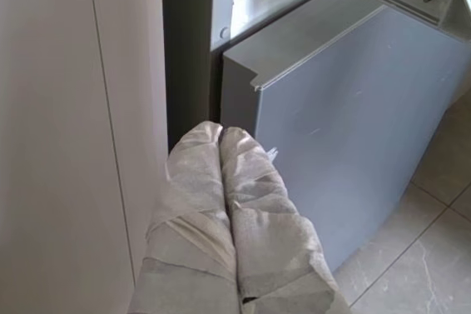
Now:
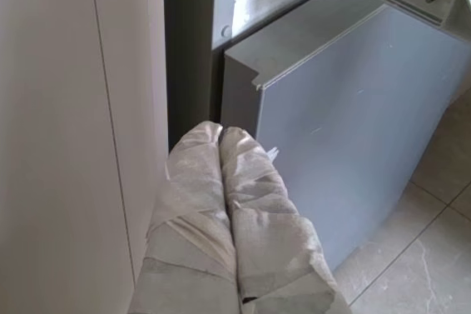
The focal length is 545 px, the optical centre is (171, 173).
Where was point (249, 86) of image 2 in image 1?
[247, 87]
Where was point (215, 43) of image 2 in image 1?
[214, 45]
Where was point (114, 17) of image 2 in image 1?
[112, 19]
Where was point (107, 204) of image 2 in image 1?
[107, 205]
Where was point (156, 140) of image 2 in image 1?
[155, 141]
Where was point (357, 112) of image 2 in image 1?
[356, 113]
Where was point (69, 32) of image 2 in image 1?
[67, 34]
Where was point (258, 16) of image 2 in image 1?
[257, 17]
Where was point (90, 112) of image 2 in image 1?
[89, 114]
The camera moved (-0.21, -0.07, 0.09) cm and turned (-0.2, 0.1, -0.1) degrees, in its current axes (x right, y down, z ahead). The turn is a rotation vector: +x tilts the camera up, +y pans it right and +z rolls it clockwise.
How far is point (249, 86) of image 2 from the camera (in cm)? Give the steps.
Match in image 1: (247, 87)
Lens distortion: small
Without the rotation = (247, 87) rotated by (0.2, -0.1, 0.1) degrees = (246, 85)
Parallax in x = 246 - 249 = -3 px, too small to triangulate
Depth ≈ 47.7 cm
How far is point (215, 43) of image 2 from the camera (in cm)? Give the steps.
Match in image 1: (214, 45)
Lens distortion: small
Without the rotation = (214, 45) rotated by (0.2, -0.1, 0.1) degrees = (213, 43)
Parallax in x = 213 - 215 = -2 px, too small to triangulate
Depth ≈ 49.2 cm
